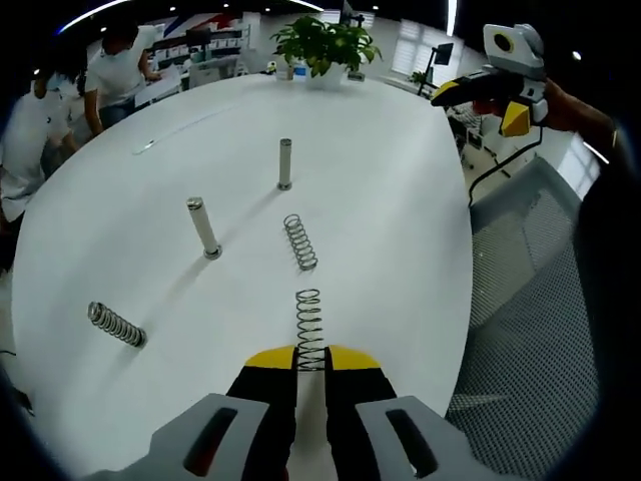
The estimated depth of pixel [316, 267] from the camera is 17 centimeters.
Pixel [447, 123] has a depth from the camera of 69 centimeters.
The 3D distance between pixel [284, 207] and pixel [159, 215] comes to 14 centimeters.
